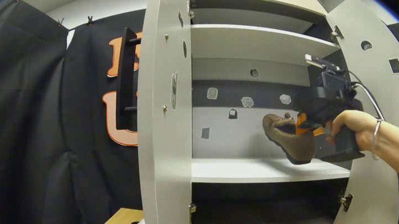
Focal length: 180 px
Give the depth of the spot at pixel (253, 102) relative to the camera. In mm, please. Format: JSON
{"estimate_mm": 683}

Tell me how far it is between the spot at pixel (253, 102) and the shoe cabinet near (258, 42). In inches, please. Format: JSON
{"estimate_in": 10.7}

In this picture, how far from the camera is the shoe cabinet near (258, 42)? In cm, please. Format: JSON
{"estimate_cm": 55.9}

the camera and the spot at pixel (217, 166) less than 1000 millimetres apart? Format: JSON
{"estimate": true}

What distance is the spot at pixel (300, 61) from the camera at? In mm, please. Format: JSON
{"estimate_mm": 656}

